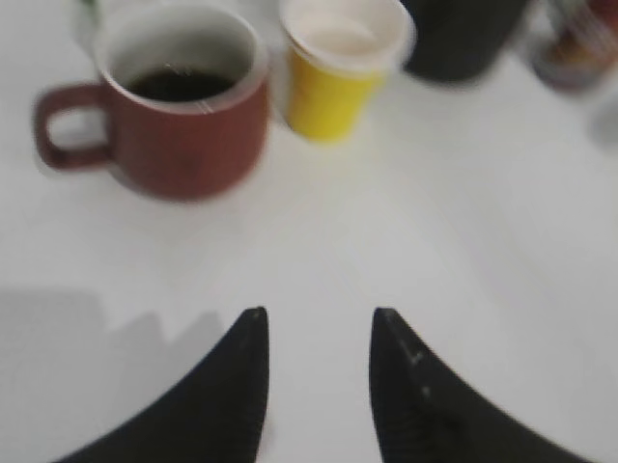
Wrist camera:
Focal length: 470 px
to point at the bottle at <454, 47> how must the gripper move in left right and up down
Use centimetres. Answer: Shift 8.4 centimetres to the right and 6.4 centimetres up.
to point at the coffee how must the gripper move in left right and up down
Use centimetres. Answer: Shift 7.6 centimetres to the left and 4.8 centimetres up.
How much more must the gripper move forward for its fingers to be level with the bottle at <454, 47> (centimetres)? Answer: I'd say 20.6 centimetres.
